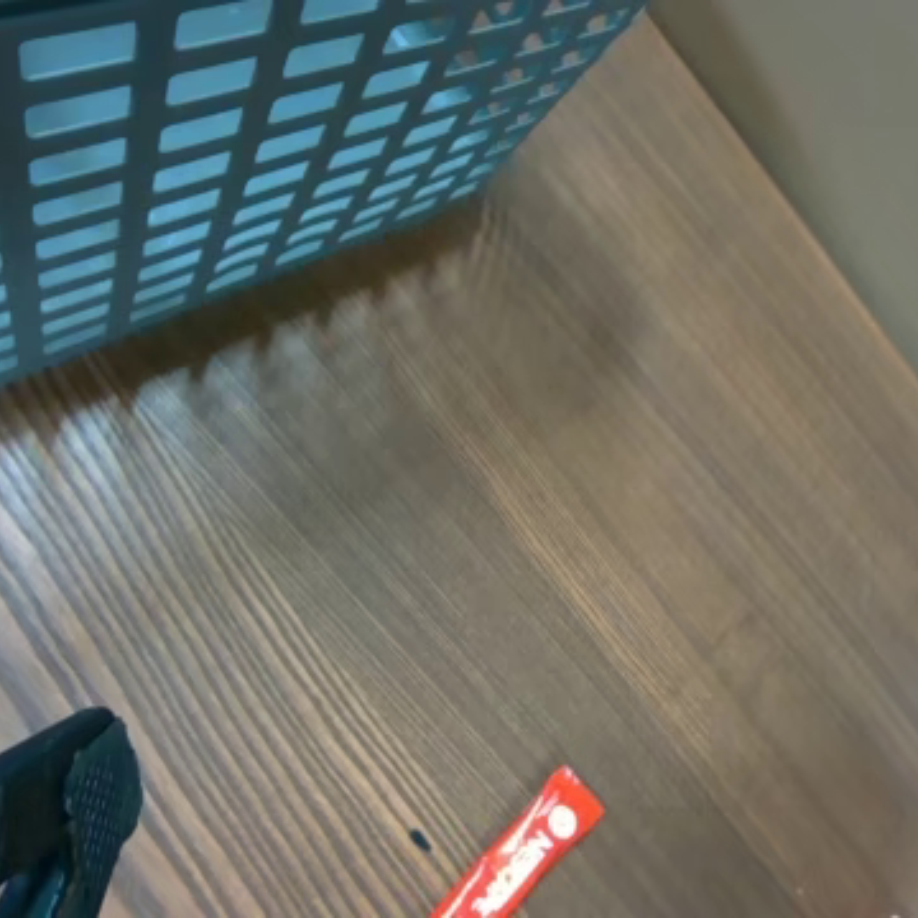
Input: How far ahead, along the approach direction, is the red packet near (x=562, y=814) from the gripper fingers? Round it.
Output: 9 in.
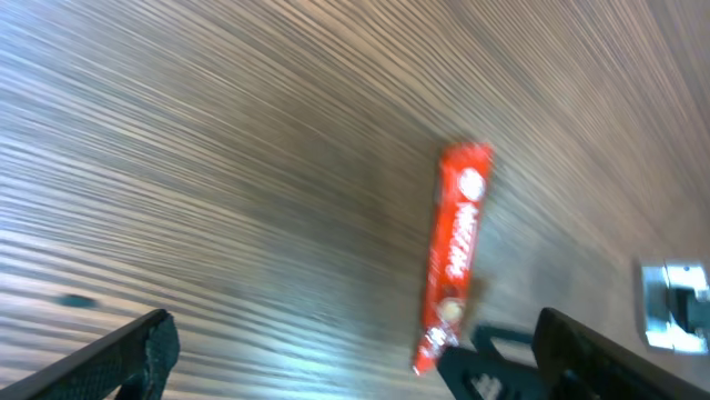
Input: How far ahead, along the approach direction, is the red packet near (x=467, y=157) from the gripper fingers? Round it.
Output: 5 in.
